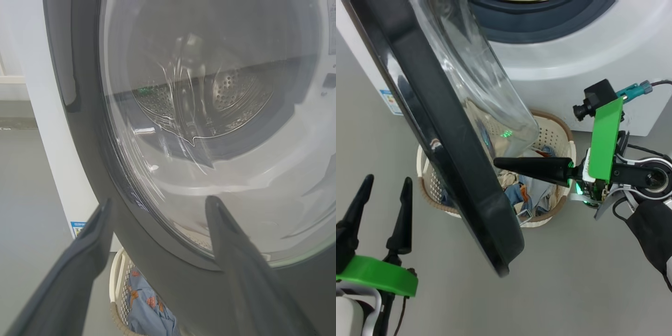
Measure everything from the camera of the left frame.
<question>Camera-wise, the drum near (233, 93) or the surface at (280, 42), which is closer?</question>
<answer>It's the surface at (280, 42).</answer>
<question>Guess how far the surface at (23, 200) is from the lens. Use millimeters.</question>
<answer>741 mm or so.</answer>
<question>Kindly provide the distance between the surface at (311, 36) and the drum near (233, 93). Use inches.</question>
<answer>Close to 5.4 in.</answer>
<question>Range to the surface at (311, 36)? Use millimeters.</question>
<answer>330 mm.</answer>
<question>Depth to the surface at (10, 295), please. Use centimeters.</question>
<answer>Roughly 49.6 cm.</answer>
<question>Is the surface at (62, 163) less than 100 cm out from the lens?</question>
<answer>Yep.</answer>
